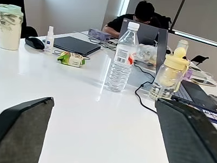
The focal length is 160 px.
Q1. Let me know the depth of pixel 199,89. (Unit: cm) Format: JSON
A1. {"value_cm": 92.8}

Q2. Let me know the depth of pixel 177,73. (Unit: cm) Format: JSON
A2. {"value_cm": 60.5}

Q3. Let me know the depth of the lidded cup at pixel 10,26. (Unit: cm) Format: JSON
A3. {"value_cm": 68.5}

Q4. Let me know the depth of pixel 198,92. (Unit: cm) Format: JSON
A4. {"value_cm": 86.9}

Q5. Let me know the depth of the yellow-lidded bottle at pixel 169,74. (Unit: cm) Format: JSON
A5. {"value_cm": 61.7}

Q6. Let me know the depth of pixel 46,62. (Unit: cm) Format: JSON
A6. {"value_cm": 70.6}

